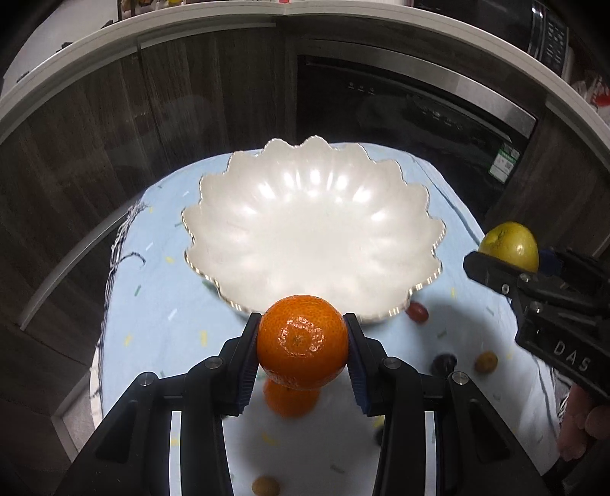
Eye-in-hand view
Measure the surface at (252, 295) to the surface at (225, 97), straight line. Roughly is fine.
50 cm.
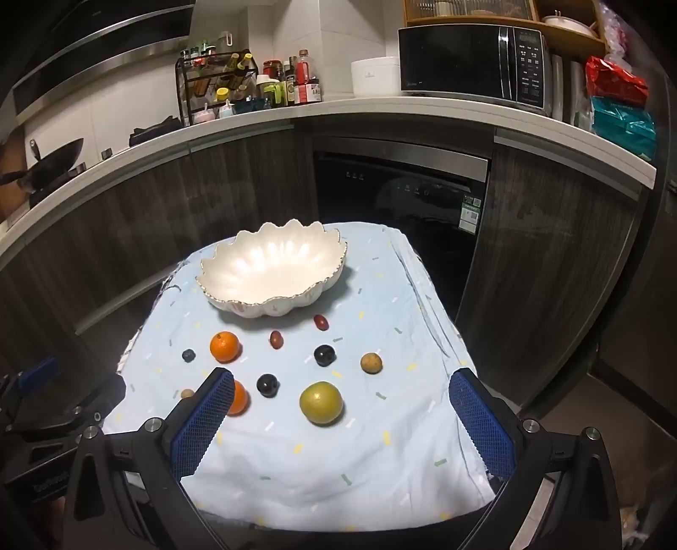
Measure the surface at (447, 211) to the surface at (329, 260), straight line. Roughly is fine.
30 cm.
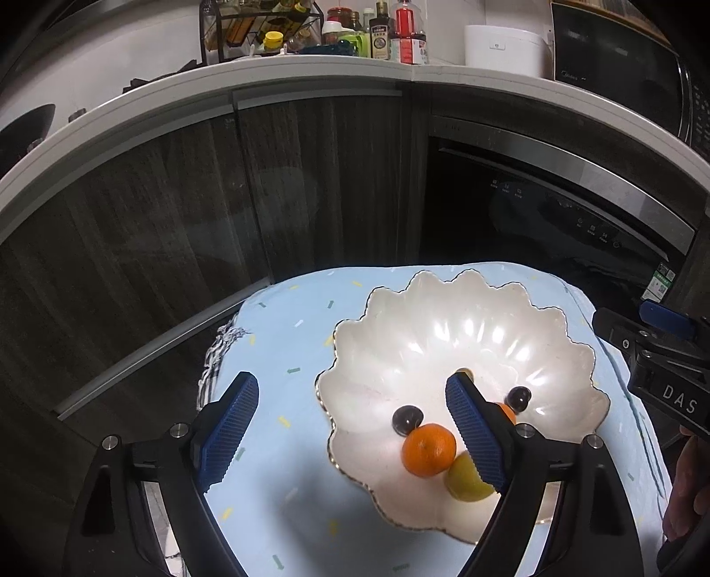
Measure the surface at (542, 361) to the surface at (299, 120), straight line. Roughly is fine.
49 cm.
